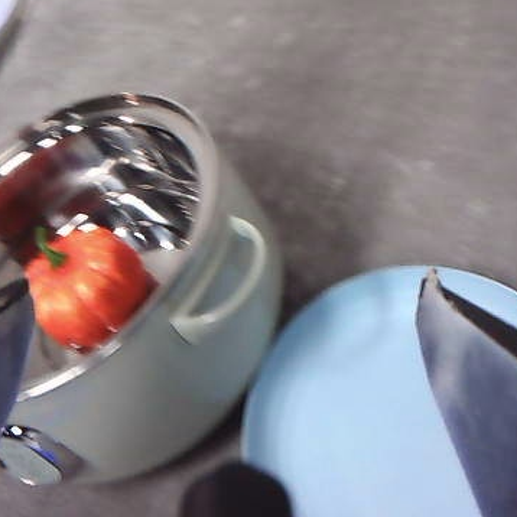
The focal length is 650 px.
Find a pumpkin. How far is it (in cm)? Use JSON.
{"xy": [84, 285], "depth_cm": 41.0}
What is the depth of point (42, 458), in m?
0.368
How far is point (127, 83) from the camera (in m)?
0.739
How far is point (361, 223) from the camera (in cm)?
48.6
